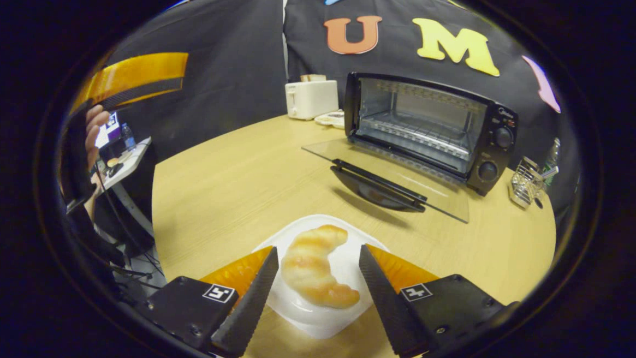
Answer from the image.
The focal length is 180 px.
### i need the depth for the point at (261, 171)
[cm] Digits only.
32.5

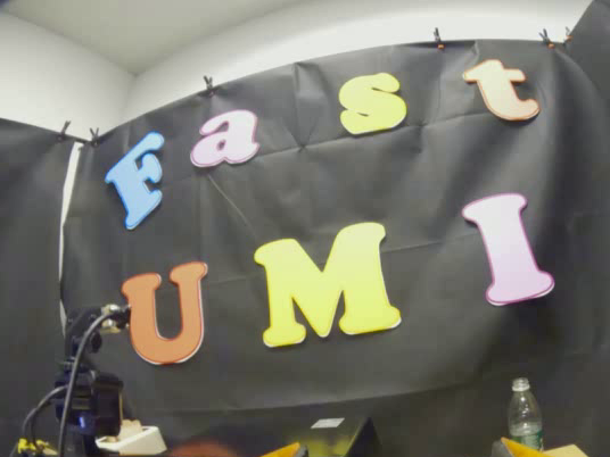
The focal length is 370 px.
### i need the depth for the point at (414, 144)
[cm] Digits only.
95.5

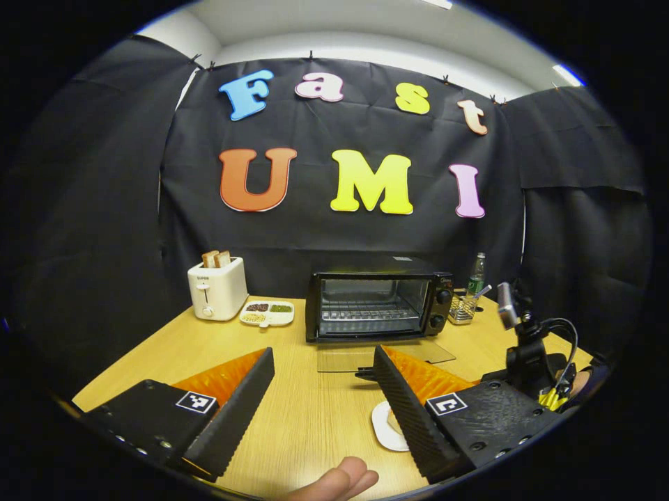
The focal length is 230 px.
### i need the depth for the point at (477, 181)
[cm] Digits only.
82.1

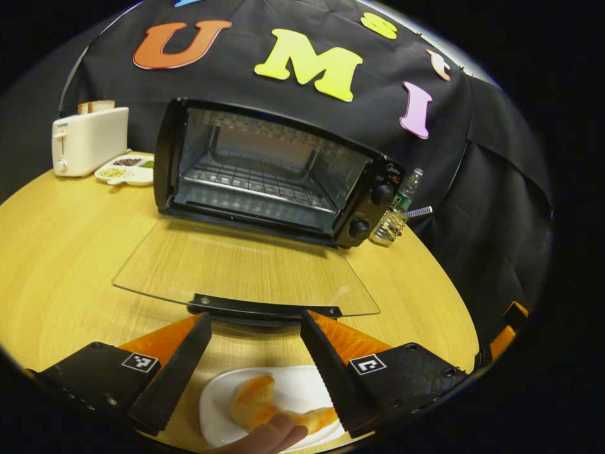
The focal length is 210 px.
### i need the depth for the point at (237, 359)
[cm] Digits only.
13.0

